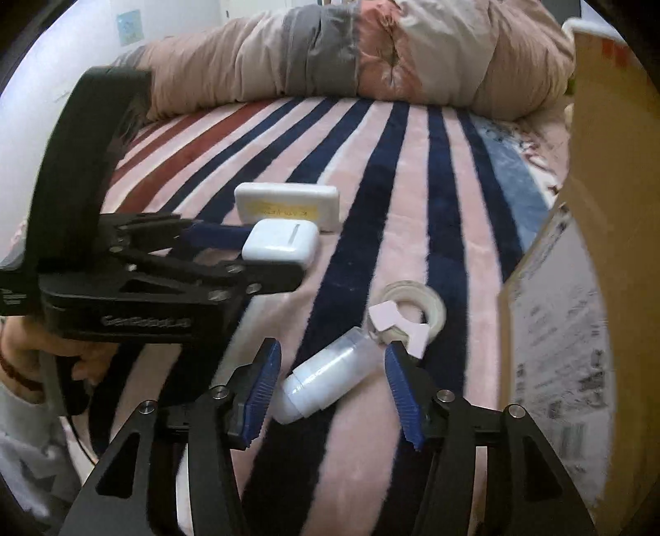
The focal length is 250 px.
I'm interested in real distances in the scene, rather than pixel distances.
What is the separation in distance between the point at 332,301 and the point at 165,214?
141 mm

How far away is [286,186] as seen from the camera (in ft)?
0.588

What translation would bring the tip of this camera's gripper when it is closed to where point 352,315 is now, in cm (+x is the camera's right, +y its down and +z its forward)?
(1.3, -1.6, 2.2)

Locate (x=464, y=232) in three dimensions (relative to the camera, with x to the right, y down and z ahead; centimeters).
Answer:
(11.1, -4.0, 18.7)

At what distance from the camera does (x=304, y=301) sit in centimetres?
16.0

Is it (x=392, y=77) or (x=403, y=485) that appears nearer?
(x=403, y=485)

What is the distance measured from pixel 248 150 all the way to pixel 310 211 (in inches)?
7.48

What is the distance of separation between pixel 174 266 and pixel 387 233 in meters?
0.149

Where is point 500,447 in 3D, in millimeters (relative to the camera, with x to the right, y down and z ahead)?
(53, 52, 52)

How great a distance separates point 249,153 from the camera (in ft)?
0.935

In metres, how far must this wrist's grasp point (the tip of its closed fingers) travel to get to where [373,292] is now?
0.050

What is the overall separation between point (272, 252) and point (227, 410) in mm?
113

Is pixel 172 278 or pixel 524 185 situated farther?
pixel 524 185

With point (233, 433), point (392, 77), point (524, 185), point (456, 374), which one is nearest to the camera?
point (233, 433)

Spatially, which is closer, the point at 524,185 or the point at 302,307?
the point at 302,307

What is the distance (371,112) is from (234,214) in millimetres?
320

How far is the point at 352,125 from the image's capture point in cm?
32.8

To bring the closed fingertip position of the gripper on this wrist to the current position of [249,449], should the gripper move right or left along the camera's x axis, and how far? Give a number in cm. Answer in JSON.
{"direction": "left", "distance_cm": 4.3}

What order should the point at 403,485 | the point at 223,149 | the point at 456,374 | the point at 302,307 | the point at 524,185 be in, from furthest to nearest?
the point at 223,149, the point at 524,185, the point at 302,307, the point at 456,374, the point at 403,485

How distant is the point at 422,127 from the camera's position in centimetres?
32.7

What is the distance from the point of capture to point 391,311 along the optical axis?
0.134 meters

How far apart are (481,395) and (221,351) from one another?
6.12 inches

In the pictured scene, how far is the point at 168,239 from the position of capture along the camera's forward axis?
147 millimetres

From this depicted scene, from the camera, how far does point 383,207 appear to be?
207mm

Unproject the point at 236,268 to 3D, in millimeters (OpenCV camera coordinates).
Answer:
(-43, -6, 112)

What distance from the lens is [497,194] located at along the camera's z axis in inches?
8.66

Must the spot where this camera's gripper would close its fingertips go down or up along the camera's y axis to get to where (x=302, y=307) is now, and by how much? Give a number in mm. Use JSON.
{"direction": "up", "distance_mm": 20}
